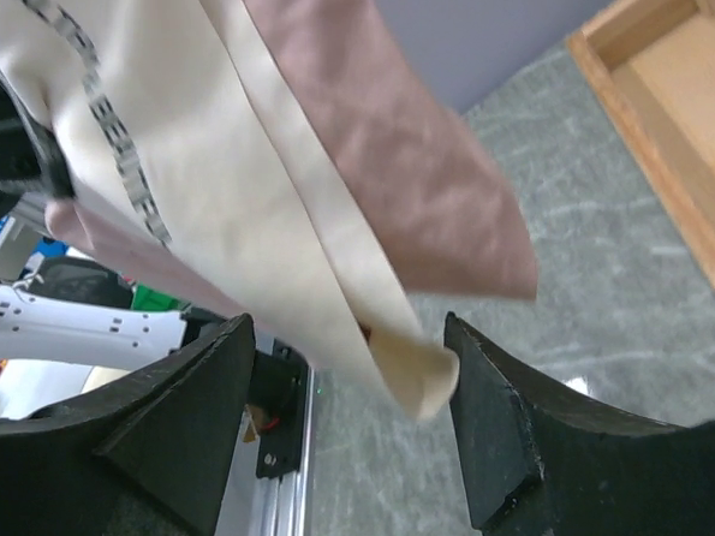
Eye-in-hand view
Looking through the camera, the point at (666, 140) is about 358 mm away.
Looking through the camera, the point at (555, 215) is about 410 mm away.
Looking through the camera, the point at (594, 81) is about 379 mm away.
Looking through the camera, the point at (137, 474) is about 76 mm away.
